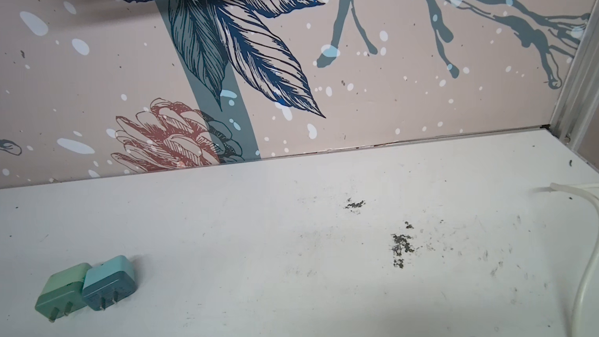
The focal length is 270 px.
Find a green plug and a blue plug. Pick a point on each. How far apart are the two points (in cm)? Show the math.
Green plug: at (60, 300), depth ≈ 28.6 cm
Blue plug: at (110, 285), depth ≈ 28.8 cm
Offset across the image ≈ 5.4 cm
Depth offset = 28.8 - 28.6 = 0.2 cm
Total distance = sqrt(offset across the image^2 + depth offset^2) = sqrt(5.4^2 + 0.2^2) = 5.4 cm
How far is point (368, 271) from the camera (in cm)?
29.1
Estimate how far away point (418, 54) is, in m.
0.432
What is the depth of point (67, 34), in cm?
42.1
